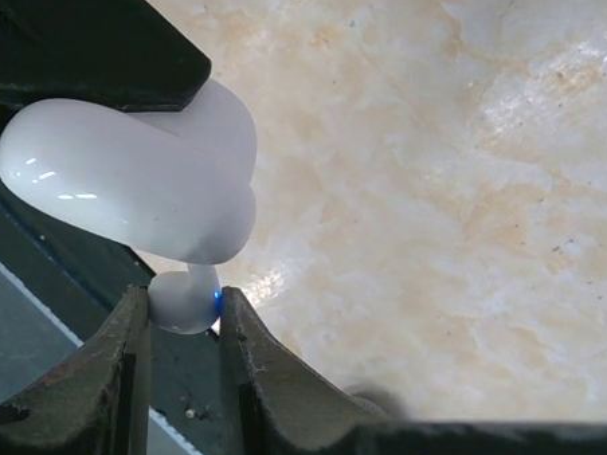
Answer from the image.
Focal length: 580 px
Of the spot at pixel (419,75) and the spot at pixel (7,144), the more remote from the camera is the spot at pixel (419,75).
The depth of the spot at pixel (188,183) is 109 mm.
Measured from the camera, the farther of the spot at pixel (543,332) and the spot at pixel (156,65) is the spot at pixel (543,332).
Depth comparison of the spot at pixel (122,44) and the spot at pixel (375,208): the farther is the spot at pixel (375,208).
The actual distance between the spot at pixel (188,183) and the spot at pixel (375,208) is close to 235 mm.
